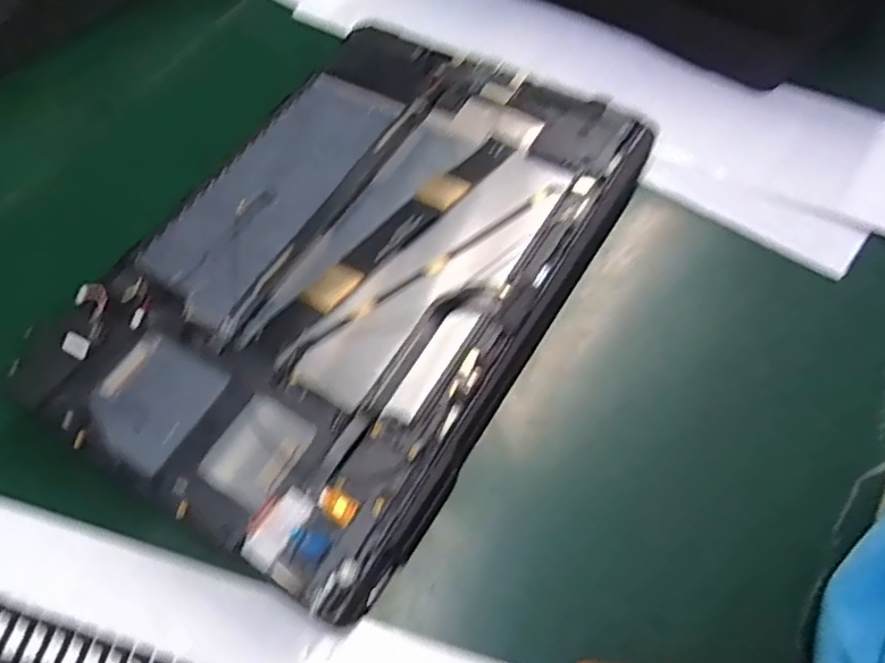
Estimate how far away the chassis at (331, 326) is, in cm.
26.0
